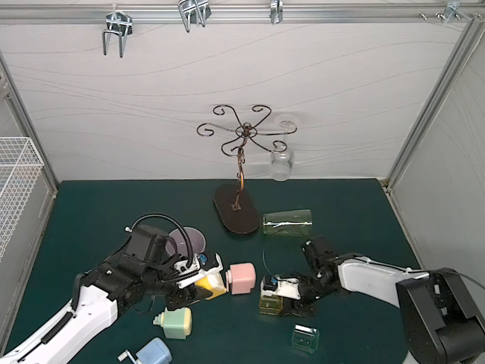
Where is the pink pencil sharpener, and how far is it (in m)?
(242, 277), 0.914 m
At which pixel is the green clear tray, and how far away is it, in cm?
(304, 338), 89.1 cm
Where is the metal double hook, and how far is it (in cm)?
(119, 23), 80.1 cm
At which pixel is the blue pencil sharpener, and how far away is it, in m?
(154, 358), 0.782 m
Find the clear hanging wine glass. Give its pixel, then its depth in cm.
(280, 159), 99.8 cm
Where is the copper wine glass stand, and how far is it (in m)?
(236, 210), 1.148 m
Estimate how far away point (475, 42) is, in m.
0.88
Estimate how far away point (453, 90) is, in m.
0.97
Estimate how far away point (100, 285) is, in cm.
56.6
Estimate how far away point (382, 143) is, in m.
1.16
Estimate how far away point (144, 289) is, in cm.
60.6
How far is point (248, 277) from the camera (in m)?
0.92
